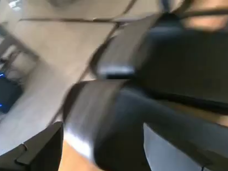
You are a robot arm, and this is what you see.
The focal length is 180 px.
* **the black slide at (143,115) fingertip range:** 8.6 cm.
